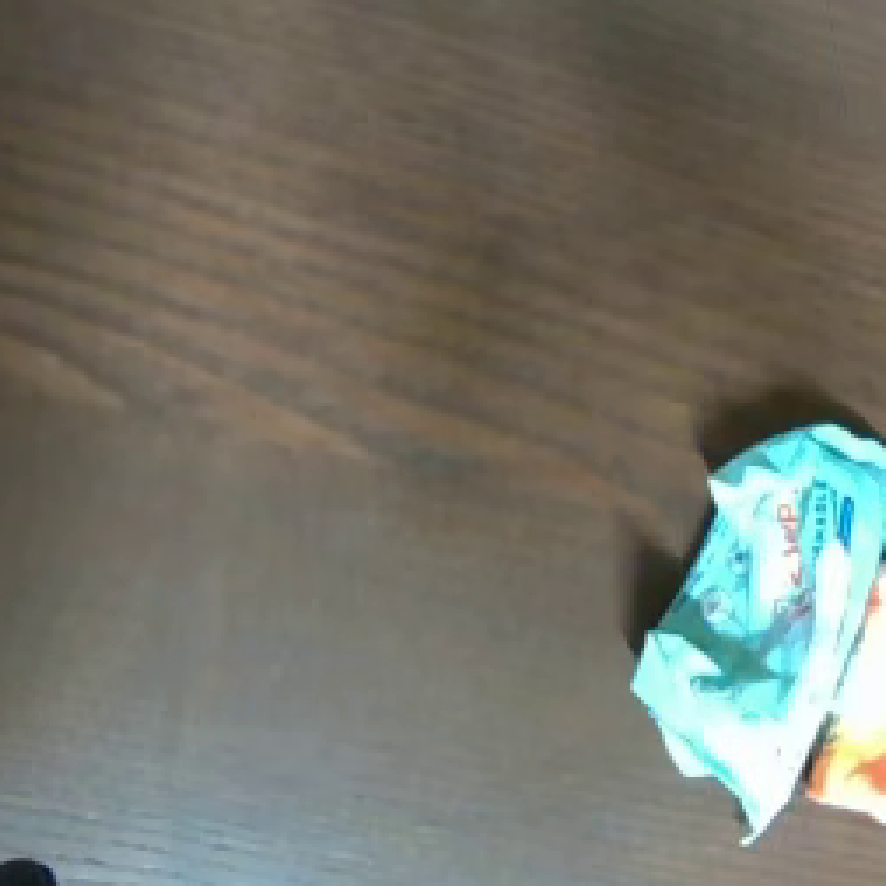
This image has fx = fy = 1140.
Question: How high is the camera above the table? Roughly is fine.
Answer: ~14 in

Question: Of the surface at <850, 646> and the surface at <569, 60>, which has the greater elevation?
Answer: the surface at <850, 646>

